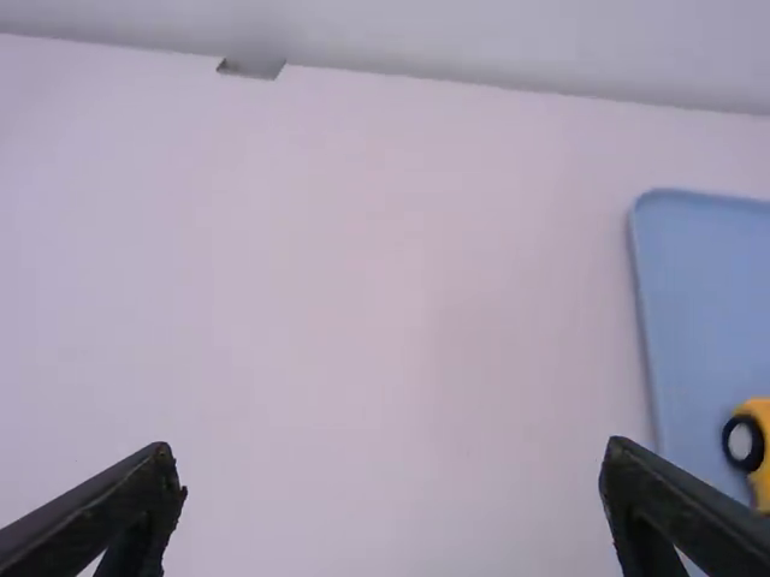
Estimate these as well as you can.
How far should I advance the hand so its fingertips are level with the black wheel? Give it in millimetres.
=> 117mm
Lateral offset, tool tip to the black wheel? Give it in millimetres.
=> right 183mm
